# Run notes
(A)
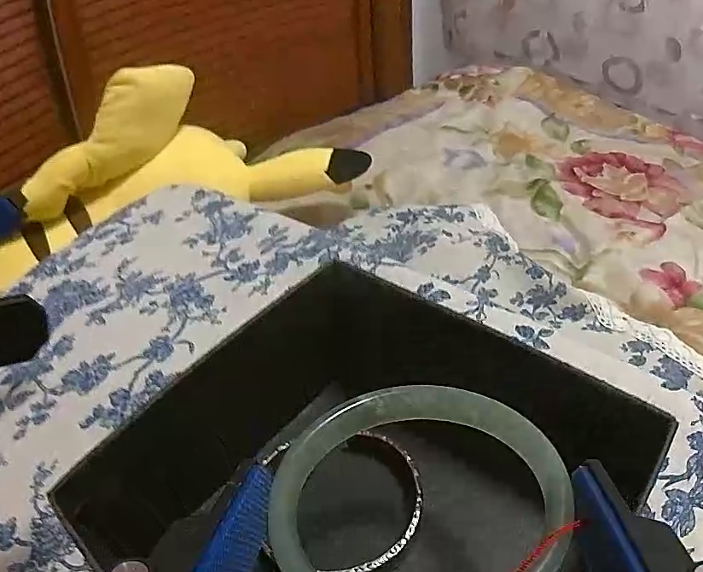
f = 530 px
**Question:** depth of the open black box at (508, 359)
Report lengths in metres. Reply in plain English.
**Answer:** From where the picture was taken, the open black box at (508, 359) is about 0.149 m away.

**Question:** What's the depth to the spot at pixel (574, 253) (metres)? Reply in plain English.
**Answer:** Relative to the camera, the spot at pixel (574, 253) sits at a depth of 0.707 m.

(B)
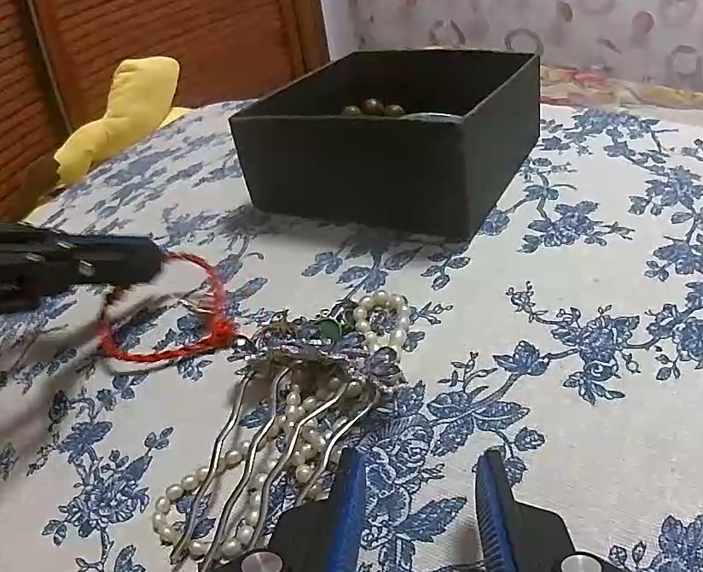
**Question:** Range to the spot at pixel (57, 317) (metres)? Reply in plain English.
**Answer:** In this image, the depth of the spot at pixel (57, 317) is roughly 0.254 m.

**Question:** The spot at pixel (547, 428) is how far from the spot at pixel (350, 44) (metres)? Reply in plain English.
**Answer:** A string stretched from the spot at pixel (350, 44) to the spot at pixel (547, 428) would measure 2.444 m.

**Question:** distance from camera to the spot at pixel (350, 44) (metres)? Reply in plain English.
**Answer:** Along the camera's viewing axis, the spot at pixel (350, 44) is 2.287 m out.

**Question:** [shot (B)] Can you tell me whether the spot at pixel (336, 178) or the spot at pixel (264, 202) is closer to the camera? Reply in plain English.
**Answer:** Of the spot at pixel (264, 202) and the spot at pixel (336, 178), the one nearer the lens is the spot at pixel (336, 178).

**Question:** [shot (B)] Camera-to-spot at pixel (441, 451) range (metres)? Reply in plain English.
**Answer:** The camera sees the spot at pixel (441, 451) at a depth of 0.147 m.

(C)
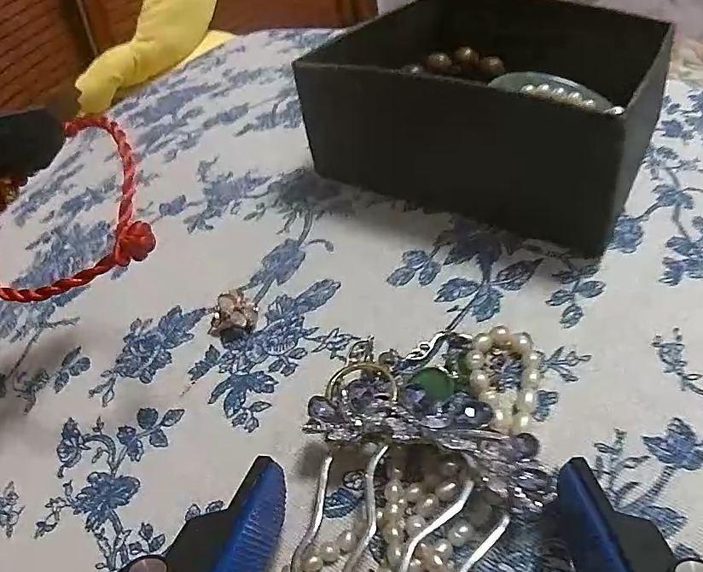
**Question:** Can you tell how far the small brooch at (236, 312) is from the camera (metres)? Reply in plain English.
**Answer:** In camera coordinates, the small brooch at (236, 312) has a depth of 0.175 m.

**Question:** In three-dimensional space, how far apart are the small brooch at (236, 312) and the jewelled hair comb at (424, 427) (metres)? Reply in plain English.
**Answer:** Straight-line distance, the small brooch at (236, 312) to the jewelled hair comb at (424, 427): 0.083 m.

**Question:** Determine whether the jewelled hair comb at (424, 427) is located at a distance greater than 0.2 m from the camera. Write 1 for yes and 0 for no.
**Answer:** 0

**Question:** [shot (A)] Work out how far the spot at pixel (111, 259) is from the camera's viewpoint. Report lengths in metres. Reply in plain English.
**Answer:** The spot at pixel (111, 259) lies at roughly 0.318 m from the camera.

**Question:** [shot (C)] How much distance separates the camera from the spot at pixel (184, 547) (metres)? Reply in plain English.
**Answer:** The camera sees the spot at pixel (184, 547) at a depth of 0.081 m.

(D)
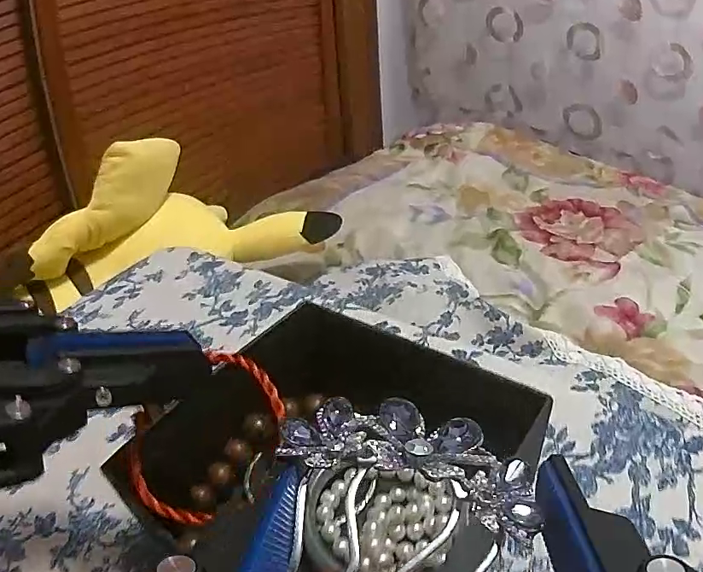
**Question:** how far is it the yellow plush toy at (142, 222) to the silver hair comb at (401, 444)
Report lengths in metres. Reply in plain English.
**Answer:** Measured point to point, the yellow plush toy at (142, 222) and the silver hair comb at (401, 444) are 0.630 m apart.

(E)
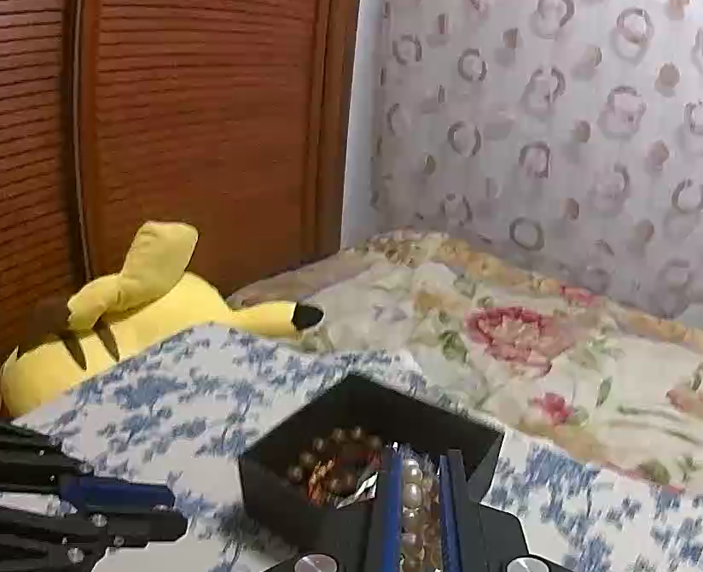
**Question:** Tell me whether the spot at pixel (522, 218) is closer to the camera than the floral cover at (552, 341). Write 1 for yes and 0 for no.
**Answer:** 0

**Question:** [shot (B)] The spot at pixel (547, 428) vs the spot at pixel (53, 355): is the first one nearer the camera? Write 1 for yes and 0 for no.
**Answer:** 1

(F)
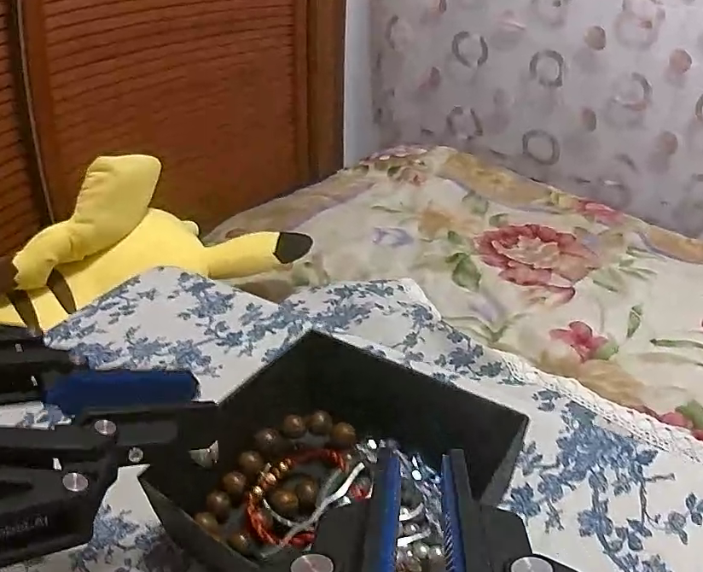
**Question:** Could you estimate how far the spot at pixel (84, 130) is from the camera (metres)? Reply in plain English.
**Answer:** Along the camera's viewing axis, the spot at pixel (84, 130) is 0.823 m out.

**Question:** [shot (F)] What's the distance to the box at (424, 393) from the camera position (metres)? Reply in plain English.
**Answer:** The range from the camera to the box at (424, 393) is 0.252 m.

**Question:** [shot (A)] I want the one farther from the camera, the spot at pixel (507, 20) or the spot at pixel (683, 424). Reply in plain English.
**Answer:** Between the spot at pixel (507, 20) and the spot at pixel (683, 424), the greater distance from the camera belongs to the spot at pixel (507, 20).

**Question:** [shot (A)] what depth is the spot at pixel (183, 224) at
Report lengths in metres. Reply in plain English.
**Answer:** The spot at pixel (183, 224) is at a depth of 0.337 m.

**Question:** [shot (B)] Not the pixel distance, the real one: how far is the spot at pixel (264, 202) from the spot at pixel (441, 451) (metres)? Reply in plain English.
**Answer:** The segment joining the spot at pixel (264, 202) and the spot at pixel (441, 451) has a length of 0.180 m.

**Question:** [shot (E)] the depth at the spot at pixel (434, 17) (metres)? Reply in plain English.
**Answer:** Seen from the camera, the spot at pixel (434, 17) lies at a depth of 2.060 m.

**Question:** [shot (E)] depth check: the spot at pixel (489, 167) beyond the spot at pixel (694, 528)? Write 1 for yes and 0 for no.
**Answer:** 1

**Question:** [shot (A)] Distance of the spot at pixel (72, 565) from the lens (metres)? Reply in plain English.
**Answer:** The camera is separated from the spot at pixel (72, 565) by 0.160 m.

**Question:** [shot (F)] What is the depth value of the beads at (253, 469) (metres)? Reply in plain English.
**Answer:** The camera depth at the beads at (253, 469) is 0.252 m.

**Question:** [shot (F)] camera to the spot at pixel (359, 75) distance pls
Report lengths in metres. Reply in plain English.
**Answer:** The camera depth at the spot at pixel (359, 75) is 2.195 m.

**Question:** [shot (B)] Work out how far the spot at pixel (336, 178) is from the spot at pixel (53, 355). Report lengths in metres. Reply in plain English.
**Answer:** Going straight from the spot at pixel (336, 178) to the spot at pixel (53, 355) covers 0.162 m.

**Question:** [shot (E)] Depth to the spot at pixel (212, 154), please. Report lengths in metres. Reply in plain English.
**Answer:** The spot at pixel (212, 154) appears at a camera distance of 1.144 m.

